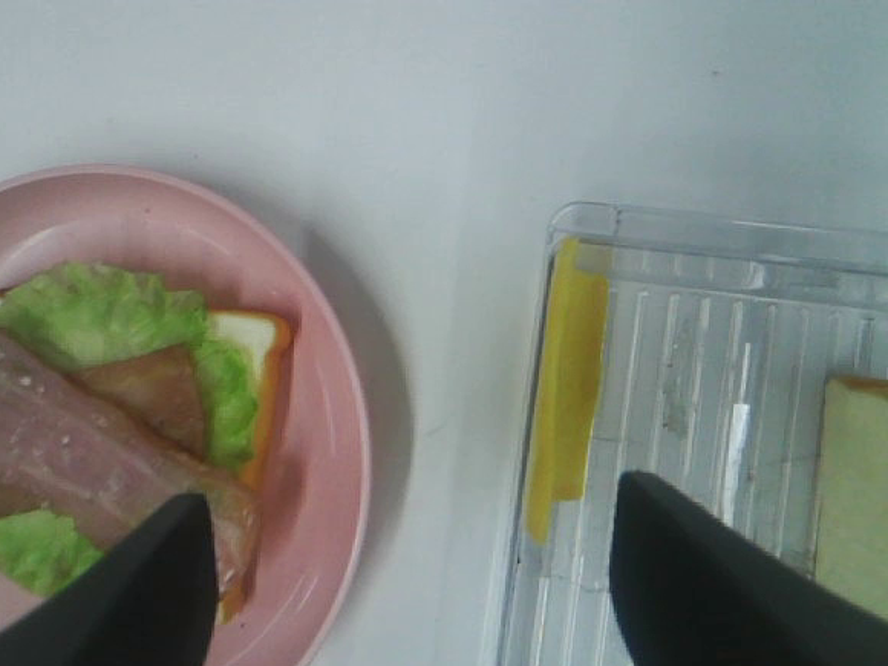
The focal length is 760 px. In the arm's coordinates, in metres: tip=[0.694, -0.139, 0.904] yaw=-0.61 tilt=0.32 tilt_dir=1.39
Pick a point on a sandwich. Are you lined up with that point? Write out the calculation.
Sandwich: pixel (94, 415)
Spot straight below the gripper: (450, 389)
Offset right in the image ≈ -0.122 m
Offset up in the image ≈ -0.007 m
Image right, in the arm's axes = (cos(yaw), sin(yaw)) = (cos(-0.61), sin(-0.61)) = (0.820, -0.573)
Image up, in the arm's axes = (-sin(yaw), cos(yaw)) = (0.573, 0.820)
Move = offset right · image right + offset up · image up = -0.122 · (0.820, -0.573) + (-0.007) · (0.573, 0.820) = (-0.104, 0.064) m
New position = tip + move = (0.694, -0.139) + (-0.104, 0.064) = (0.590, -0.075) m
Distance to move = √((-0.104)² + 0.064²) = 0.122 m
Lined up (within 0.02 m)? 0.122 ≥ 0.02, so no
